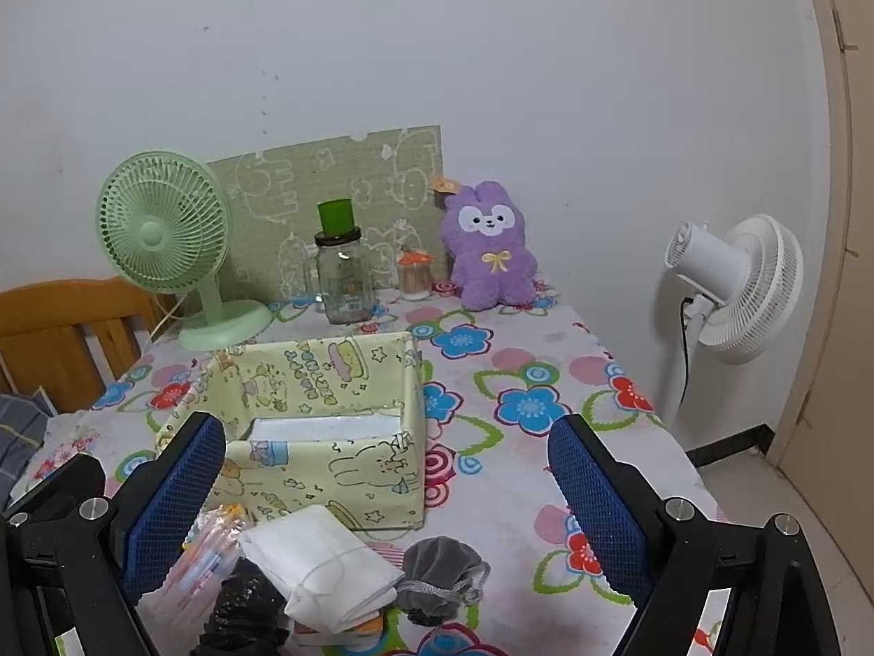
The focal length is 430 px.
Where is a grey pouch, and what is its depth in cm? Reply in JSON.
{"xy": [442, 573], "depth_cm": 22.2}
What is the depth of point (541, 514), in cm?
29.1
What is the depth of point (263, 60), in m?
0.657
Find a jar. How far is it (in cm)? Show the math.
Location: (344, 275)
Endpoints: (323, 202), (348, 324)
Size in the image = √((348 − 323)² + (324 − 202)²) = 125 px
Real size ≈ 19.1 cm
Depth = focal length × real size / size in the image = 430 × 19.1 / 125 = 65.7 cm
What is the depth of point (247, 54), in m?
0.652
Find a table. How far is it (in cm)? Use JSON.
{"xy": [585, 380], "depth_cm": 44.3}
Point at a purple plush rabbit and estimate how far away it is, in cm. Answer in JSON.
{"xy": [487, 258], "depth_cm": 64.3}
